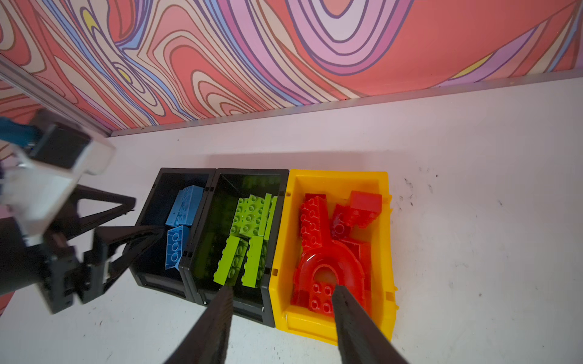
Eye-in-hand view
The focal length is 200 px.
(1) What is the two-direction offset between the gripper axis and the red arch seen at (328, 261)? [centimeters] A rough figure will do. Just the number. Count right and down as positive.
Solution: (6, 10)
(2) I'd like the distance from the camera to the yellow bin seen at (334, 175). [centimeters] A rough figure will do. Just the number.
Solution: 26
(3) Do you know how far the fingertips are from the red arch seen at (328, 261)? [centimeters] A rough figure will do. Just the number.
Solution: 17
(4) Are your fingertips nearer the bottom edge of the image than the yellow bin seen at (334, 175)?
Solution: yes
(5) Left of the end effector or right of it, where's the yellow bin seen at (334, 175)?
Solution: right
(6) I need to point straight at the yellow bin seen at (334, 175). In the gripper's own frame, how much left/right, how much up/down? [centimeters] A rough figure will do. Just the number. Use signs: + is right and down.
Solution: (7, 2)
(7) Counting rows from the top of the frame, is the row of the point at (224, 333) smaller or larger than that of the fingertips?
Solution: larger
